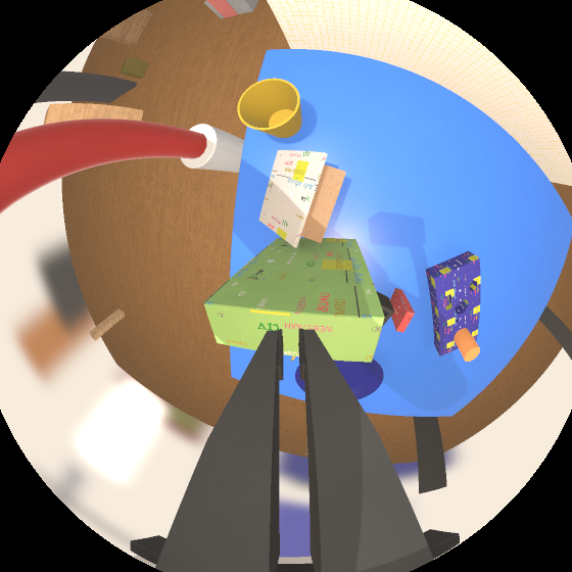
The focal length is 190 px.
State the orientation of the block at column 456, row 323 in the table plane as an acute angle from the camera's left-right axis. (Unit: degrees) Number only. 61
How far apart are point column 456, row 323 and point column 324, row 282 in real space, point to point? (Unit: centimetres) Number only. 32.7
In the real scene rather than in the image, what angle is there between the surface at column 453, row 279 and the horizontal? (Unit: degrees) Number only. 0
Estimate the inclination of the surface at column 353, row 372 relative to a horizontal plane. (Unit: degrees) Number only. 0
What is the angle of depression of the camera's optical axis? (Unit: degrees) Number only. 59
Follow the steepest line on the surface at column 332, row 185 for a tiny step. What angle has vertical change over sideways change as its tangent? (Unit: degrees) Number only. 0
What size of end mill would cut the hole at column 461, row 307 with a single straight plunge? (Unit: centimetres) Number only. 3.3
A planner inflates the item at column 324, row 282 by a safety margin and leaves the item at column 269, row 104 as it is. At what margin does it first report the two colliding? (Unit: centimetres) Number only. 15.9
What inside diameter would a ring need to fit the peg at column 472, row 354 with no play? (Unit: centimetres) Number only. 3.9
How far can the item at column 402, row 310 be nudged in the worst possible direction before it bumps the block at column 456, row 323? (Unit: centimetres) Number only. 5.5
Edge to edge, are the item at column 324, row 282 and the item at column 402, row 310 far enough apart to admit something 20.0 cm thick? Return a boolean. false
